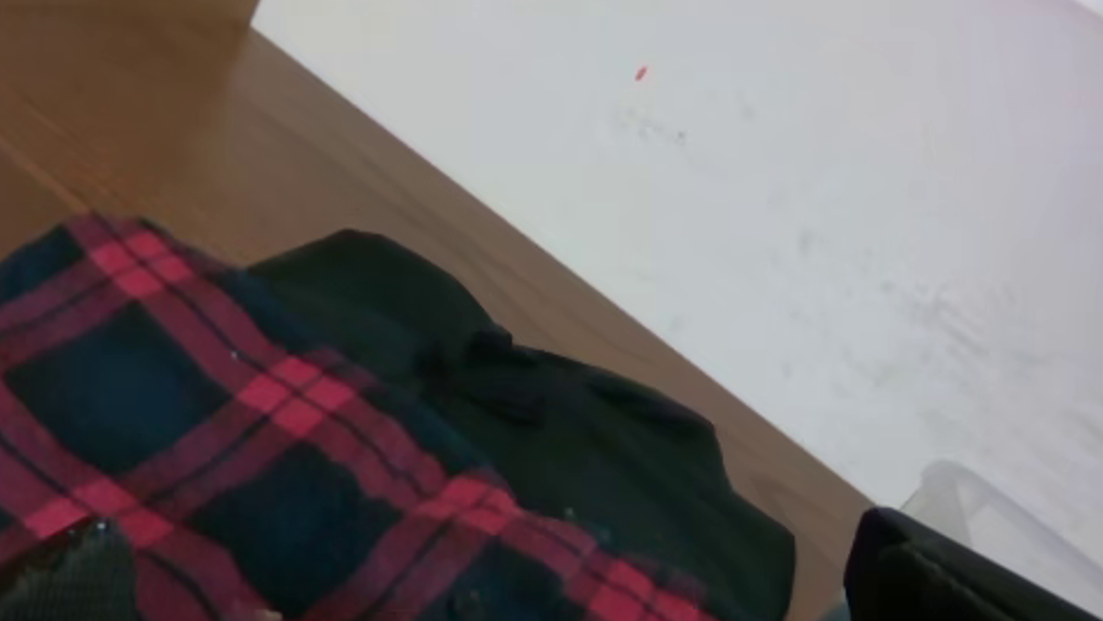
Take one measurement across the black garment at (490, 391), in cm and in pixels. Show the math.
Real span ≈ 32.4 cm
Endpoints: (263, 263), (794, 563)
Apparent span = √((794 - 263)² + (563 - 263)²) = 610 px
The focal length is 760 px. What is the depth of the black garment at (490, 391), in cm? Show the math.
Distance = focal length × real span / apparent span = 760 × 32.4 / 610 = 40.4 cm
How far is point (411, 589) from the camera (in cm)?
21.6
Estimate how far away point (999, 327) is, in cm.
52.6
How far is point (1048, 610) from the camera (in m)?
0.066
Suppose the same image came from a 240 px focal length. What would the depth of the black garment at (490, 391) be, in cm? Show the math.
Distance = focal length × real span / apparent span = 240 × 32.4 / 610 = 12.7 cm
